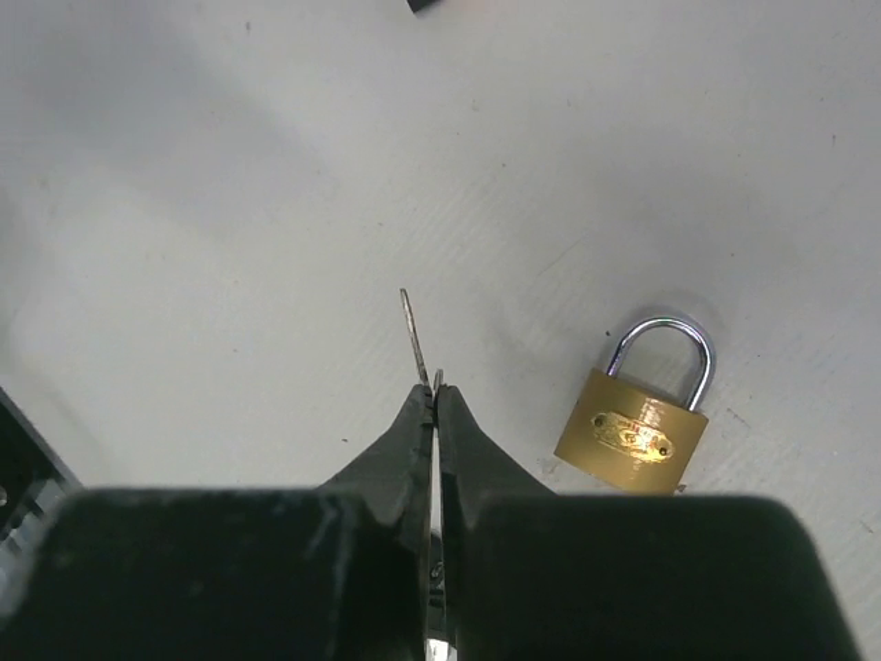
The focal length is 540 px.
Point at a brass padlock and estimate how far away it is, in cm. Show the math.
Location: (625, 437)
Opposite edges: (608, 483), (685, 321)
Span in the image = √((685 - 608)² + (483 - 321)²) = 179 px
Real span ≈ 7.1 cm
Depth = focal length · real span / span in the image = 540 · 7.1 / 179 = 21.4 cm
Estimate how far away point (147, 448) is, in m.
0.30
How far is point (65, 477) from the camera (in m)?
0.32
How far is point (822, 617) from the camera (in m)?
0.03
